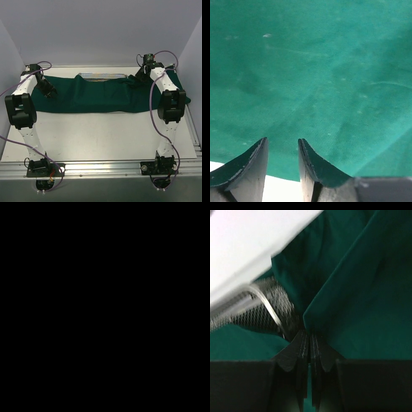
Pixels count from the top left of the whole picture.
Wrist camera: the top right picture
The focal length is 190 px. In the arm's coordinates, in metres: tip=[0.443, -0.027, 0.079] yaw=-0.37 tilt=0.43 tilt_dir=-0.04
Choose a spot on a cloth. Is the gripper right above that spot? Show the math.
Cloth: at (291, 63)
Going straight down, the gripper lands at: (263, 101)
Gap right in the picture ≈ 0.028 m
Gap up in the picture ≈ 0.036 m
Picture right, in the arm's axes = (cos(yaw), sin(yaw)) = (cos(-0.37), sin(-0.37)) = (0.932, -0.362)
Picture up, in the arm's axes = (-sin(yaw), cos(yaw)) = (0.362, 0.932)
Move = gap right × picture right + gap up × picture up = 0.028 × (0.932, -0.362) + 0.036 × (0.362, 0.932) = (0.039, 0.023) m
Target = tip + move = (0.443, -0.027) + (0.039, 0.023) = (0.482, -0.004) m
Length of the move = √(0.039² + 0.023²) = 0.045 m
Lined up (within 0.02 m)? 0.045 ≥ 0.02, so no
